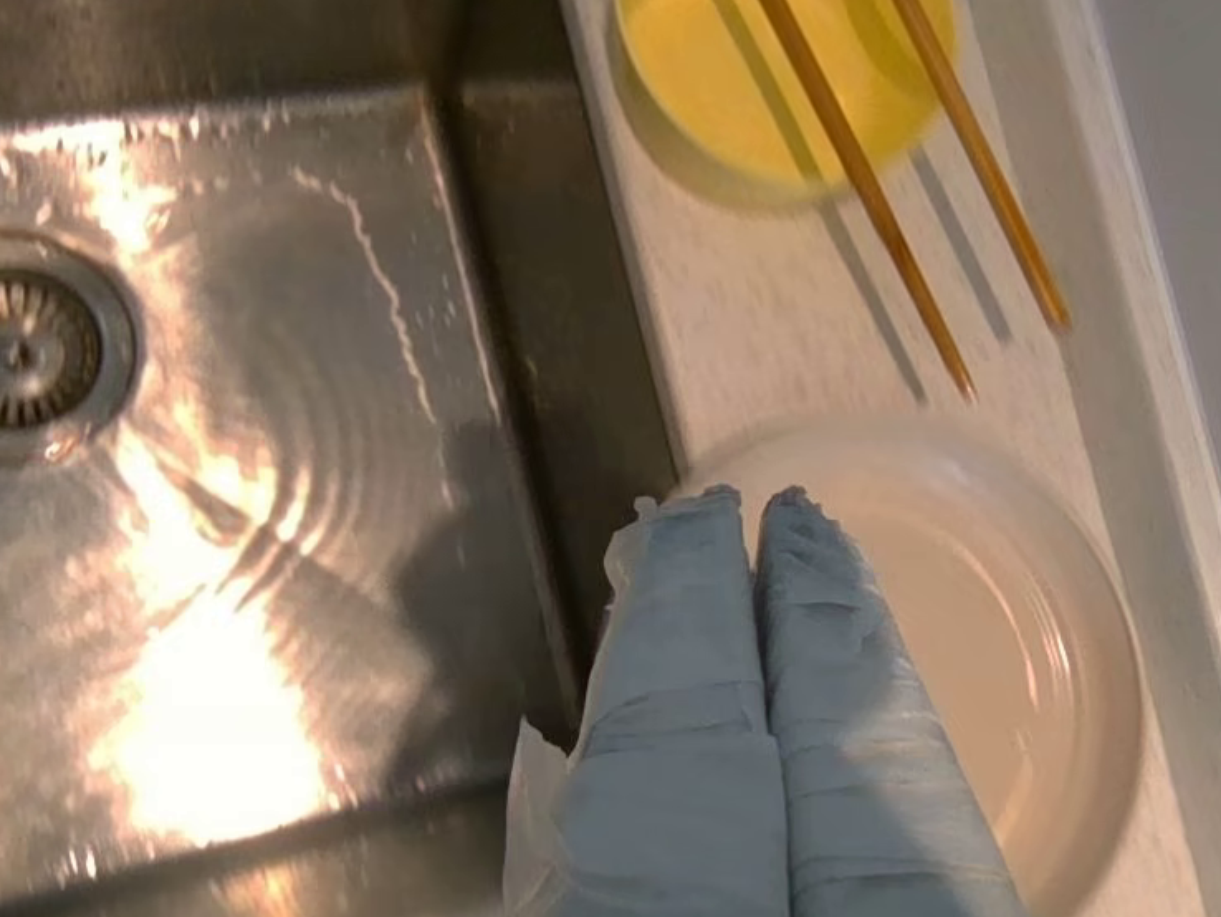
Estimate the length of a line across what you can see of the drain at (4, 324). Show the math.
Physical span ≈ 12.0 cm
Edge pixels: (4, 234), (4, 464)
Span in the image = 464 - 234 = 230 px
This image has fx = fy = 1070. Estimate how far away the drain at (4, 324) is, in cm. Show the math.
Depth = focal length * physical span / span in the image = 1070 * 12.0 / 230 = 55.8 cm
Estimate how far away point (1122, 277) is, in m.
0.395
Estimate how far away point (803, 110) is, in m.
0.404
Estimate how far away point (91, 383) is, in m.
0.553
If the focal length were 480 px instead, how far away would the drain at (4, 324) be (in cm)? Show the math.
Depth = focal length * physical span / span in the image = 480 * 12.0 / 230 = 25.0 cm
